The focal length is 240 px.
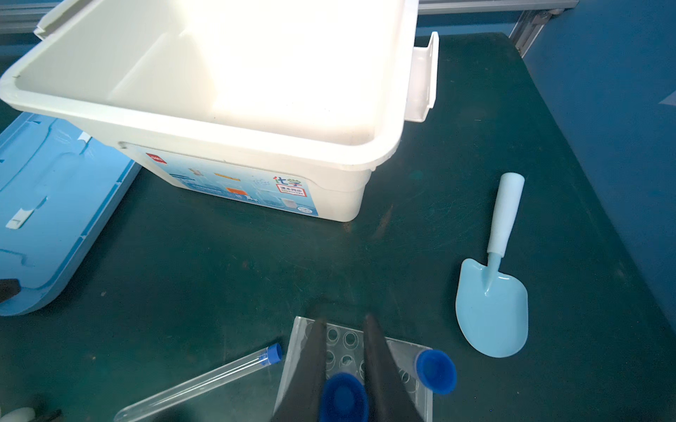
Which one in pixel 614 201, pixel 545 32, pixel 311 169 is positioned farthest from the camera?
pixel 545 32

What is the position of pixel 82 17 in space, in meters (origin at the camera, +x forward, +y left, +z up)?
(0.227, 0.250, 0.158)

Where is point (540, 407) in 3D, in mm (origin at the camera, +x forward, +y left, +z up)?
(225, -190, -191)

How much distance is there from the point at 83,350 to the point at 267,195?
25.4cm

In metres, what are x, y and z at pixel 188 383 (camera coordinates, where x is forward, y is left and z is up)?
(0.242, 0.155, -0.183)

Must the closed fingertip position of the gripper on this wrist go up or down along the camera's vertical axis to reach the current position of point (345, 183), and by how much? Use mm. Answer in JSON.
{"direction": "up", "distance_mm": 58}

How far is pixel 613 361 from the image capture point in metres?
0.239

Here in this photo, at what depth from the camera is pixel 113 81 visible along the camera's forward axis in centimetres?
25.7

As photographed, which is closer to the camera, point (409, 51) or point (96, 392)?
point (409, 51)

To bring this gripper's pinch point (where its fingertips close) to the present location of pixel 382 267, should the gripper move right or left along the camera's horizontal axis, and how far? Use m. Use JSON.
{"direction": "right", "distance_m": 0.052}

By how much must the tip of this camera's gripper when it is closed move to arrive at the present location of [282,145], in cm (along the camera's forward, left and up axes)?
(6.0, 3.6, 7.9)

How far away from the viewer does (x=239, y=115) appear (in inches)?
15.48

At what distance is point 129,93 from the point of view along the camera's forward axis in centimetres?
27.2

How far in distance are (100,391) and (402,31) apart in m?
0.440

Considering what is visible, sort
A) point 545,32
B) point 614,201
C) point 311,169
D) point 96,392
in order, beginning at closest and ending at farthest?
point 311,169
point 96,392
point 614,201
point 545,32

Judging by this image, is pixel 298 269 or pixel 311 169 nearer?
pixel 311 169

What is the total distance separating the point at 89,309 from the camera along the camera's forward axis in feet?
0.906

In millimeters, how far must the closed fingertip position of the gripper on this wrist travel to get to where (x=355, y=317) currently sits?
187

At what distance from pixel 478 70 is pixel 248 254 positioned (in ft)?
1.584

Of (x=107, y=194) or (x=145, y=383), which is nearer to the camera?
(x=145, y=383)

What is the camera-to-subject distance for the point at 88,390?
0.243 meters

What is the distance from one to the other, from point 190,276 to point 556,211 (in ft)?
1.555

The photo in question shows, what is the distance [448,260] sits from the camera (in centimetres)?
28.7

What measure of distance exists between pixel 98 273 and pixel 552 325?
533 millimetres

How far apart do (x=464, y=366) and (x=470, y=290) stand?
71mm

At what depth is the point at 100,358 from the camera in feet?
0.834

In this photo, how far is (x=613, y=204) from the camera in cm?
31.2
